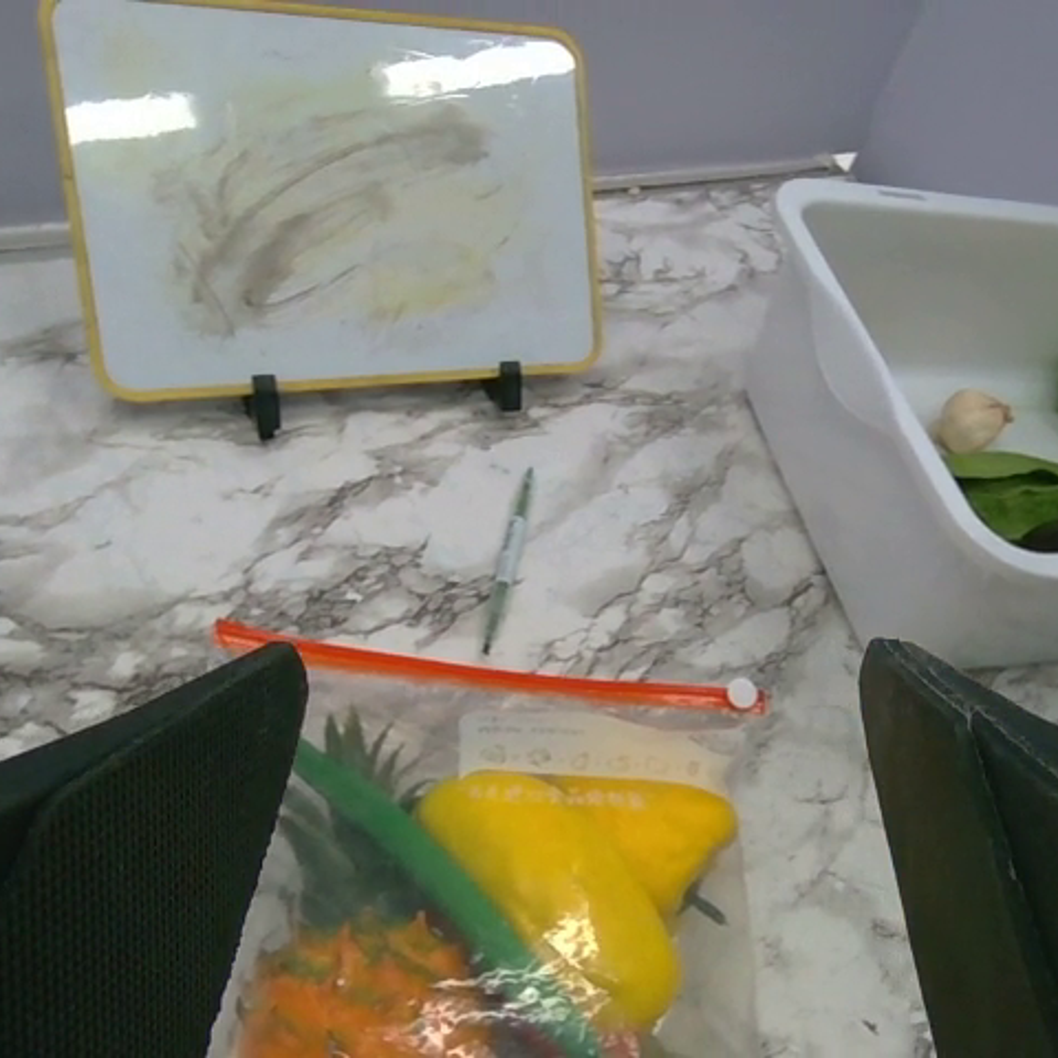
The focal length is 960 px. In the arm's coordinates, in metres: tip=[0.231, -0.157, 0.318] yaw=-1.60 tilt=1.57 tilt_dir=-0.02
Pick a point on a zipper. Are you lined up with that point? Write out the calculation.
Zipper: pixel (699, 693)
Going straight down, the gripper lands at: (423, 1011)
Offset right in the picture ≈ 0.123 m
Offset up in the picture ≈ 0.172 m
Picture right, in the arm's axes = (cos(yaw), sin(yaw)) = (cos(-1.60), sin(-1.60)) = (-0.029, -1.000)
Picture up, in the arm's axes = (-sin(yaw), cos(yaw)) = (1.000, -0.029)
Move = offset right * picture right + offset up * picture up = 0.123 * (-0.029, -1.000) + 0.172 * (1.000, -0.029) = (0.168, -0.128) m
Goal = tip + move = (0.231, -0.157) + (0.168, -0.128) = (0.399, -0.285) m
Length of the move = sqrt(0.168^2 + (-0.128)^2) = 0.211 m
Lined up (within 0.02 m)? 0.211 >= 0.02, so no
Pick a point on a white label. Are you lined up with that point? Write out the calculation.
White label: pixel (538, 743)
Going straight down, the gripper lands at: (423, 1011)
Offset right in the picture ≈ 0.037 m
Offset up in the picture ≈ 0.113 m
Picture right, in the arm's axes = (cos(yaw), sin(yaw)) = (cos(-1.60), sin(-1.60)) = (-0.029, -1.000)
Picture up, in the arm's axes = (-sin(yaw), cos(yaw)) = (1.000, -0.029)
Move = offset right * picture right + offset up * picture up = 0.037 * (-0.029, -1.000) + 0.113 * (1.000, -0.029) = (0.112, -0.040) m
Goal = tip + move = (0.231, -0.157) + (0.112, -0.040) = (0.343, -0.197) m
Length of the move = sqrt(0.112^2 + (-0.040)^2) = 0.119 m
Lined up (within 0.02 m)? 0.119 >= 0.02, so no
